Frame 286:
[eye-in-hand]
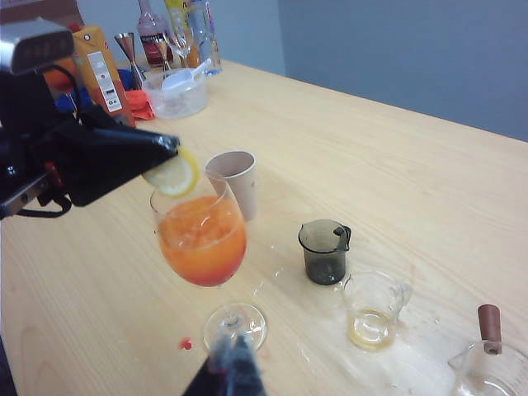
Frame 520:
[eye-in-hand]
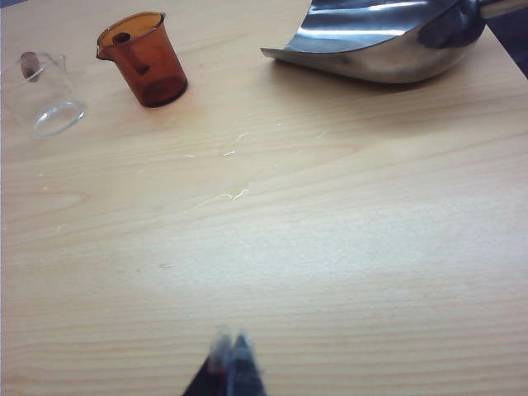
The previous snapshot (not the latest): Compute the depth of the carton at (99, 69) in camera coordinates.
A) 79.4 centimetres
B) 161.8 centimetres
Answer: A)
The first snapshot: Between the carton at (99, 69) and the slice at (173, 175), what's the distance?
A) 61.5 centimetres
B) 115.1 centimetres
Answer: A)
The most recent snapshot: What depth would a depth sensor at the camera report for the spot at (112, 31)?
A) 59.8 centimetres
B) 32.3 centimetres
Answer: B)
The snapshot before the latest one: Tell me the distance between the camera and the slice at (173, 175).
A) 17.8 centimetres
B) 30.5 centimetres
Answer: B)
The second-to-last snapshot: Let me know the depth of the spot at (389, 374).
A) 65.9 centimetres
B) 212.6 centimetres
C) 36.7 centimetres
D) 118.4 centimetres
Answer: C)
